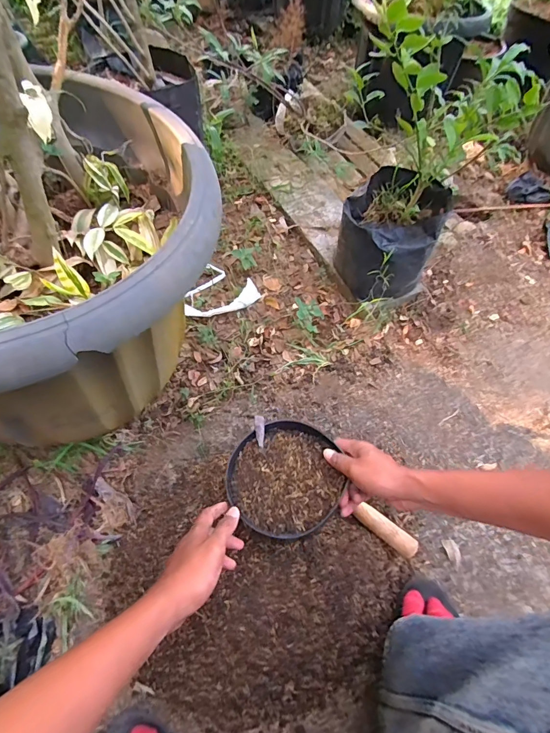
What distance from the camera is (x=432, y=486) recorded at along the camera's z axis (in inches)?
18.45

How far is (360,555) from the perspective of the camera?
63.7 cm

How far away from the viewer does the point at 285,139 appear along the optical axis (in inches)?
55.95

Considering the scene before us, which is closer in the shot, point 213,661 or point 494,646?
point 494,646

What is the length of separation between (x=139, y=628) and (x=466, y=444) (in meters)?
0.728

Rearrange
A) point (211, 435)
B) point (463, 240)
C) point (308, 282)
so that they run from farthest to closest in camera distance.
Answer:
point (463, 240), point (308, 282), point (211, 435)

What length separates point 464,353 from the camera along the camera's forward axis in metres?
0.967

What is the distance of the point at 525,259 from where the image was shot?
46.14 inches

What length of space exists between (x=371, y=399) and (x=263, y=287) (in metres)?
0.430

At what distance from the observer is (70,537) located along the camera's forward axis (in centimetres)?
62.2

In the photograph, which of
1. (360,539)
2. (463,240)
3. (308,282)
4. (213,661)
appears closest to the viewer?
(213,661)

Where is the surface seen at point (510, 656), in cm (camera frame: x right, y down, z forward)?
(22.4, 27.6, 36.9)

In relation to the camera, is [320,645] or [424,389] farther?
[424,389]

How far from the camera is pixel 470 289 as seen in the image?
1.087 meters

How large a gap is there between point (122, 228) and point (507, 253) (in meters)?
1.140

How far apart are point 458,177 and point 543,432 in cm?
100.4

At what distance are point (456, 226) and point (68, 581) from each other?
141.4cm

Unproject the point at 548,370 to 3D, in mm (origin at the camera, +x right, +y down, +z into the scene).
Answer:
(678, 11, 960)

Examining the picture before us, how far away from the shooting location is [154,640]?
0.354 m

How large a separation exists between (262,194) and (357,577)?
111.9 centimetres

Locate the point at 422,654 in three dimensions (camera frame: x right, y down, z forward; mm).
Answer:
(182, 356, 479)

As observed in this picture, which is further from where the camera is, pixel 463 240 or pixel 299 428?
pixel 463 240

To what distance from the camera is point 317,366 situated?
91.3cm
